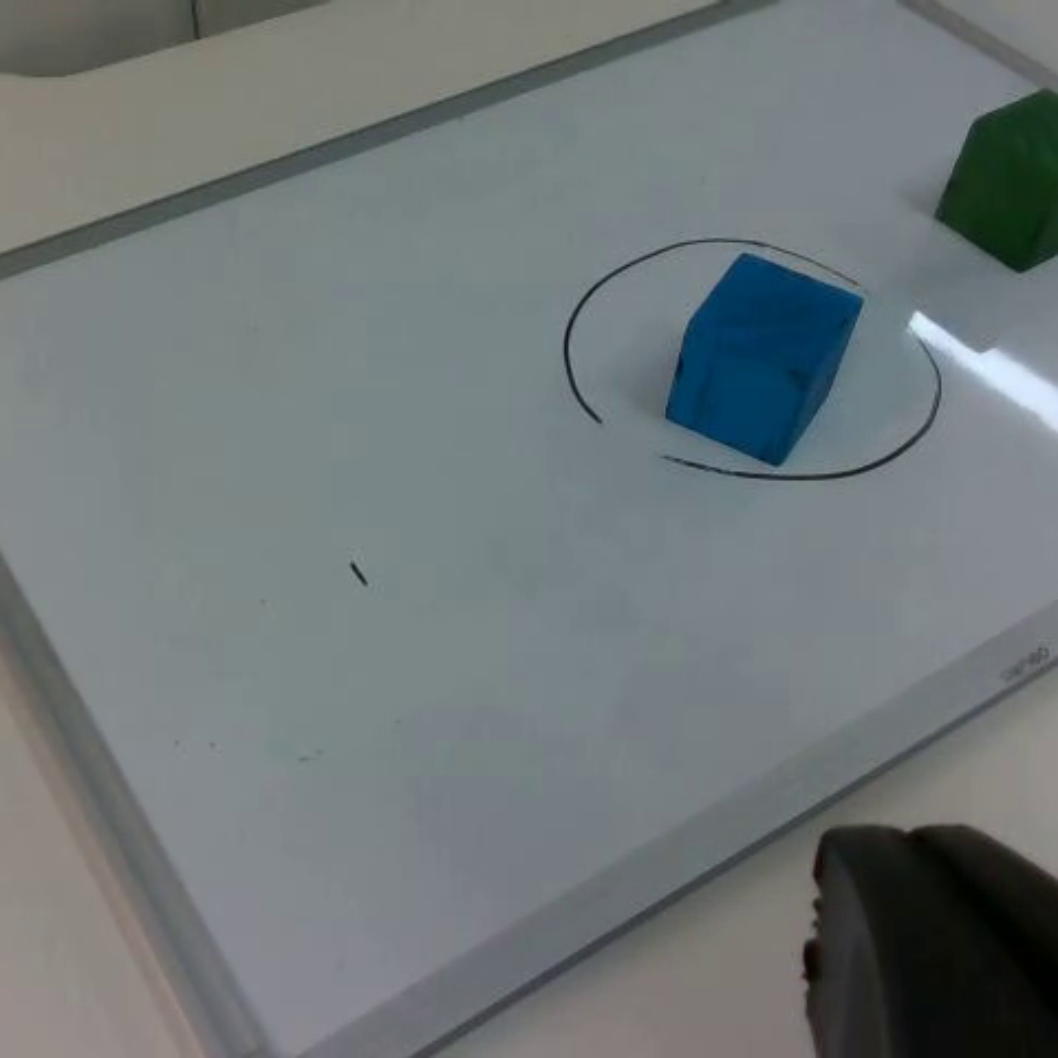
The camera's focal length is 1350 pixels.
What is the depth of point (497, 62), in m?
0.709
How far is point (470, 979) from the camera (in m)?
0.390
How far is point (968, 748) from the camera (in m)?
0.441
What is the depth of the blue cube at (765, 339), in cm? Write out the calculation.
Actual size ≈ 6.8 cm
Opposite edges: (723, 443), (794, 270)
Size in pixels = √((794 − 723)² + (443 − 270)²) = 187 px
Distance = focal length × actual size / size in pixels = 1350 × 6.8 / 187 = 49.1 cm
